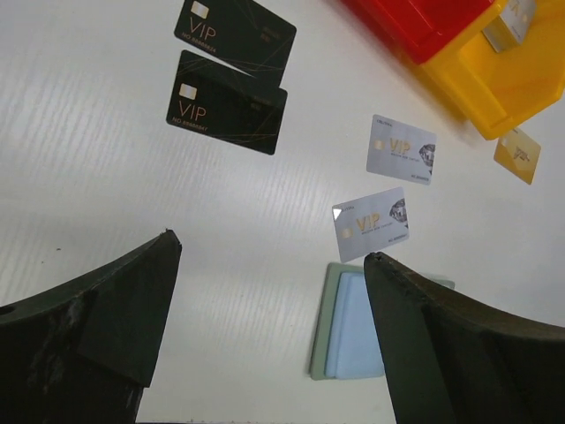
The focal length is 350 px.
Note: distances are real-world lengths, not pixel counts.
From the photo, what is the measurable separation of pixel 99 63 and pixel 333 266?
23.4 cm

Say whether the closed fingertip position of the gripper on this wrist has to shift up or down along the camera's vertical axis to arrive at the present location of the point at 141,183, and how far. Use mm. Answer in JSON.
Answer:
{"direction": "up", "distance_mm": 41}

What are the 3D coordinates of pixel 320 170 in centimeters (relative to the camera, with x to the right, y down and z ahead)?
(3.1, -4.0, 29.8)

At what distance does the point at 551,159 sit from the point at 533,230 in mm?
100

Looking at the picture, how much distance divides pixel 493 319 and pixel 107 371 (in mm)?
97

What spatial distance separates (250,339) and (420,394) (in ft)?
0.676

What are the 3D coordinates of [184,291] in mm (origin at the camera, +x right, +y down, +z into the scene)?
(-74, 55, 253)

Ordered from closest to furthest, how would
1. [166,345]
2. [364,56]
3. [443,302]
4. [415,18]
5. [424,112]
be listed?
1. [443,302]
2. [166,345]
3. [415,18]
4. [364,56]
5. [424,112]

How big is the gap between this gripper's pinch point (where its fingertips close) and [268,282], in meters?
0.138

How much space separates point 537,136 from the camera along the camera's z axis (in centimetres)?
43.8

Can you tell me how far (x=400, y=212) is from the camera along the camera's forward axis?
342mm

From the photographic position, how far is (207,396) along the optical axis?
266 mm

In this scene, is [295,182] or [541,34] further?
[541,34]

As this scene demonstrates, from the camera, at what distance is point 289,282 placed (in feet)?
0.955

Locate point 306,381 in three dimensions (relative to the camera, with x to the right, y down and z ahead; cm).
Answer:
(1.9, 14.6, 30.6)

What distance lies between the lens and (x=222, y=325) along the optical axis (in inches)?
10.53

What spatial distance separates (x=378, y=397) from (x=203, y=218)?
0.835ft

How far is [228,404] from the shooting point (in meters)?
0.274

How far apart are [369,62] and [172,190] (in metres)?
0.210

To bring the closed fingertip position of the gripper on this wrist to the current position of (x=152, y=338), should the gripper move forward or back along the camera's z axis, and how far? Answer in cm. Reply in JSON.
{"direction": "back", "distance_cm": 2.6}

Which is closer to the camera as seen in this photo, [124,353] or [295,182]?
[124,353]

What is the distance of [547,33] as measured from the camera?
0.349m

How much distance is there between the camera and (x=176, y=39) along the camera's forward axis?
23.8cm

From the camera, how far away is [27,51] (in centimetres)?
20.2

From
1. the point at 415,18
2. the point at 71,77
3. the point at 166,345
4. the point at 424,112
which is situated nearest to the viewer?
the point at 71,77

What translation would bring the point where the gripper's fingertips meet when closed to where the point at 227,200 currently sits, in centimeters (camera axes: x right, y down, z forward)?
(-3.7, -3.1, 11.4)

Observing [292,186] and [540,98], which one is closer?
[292,186]
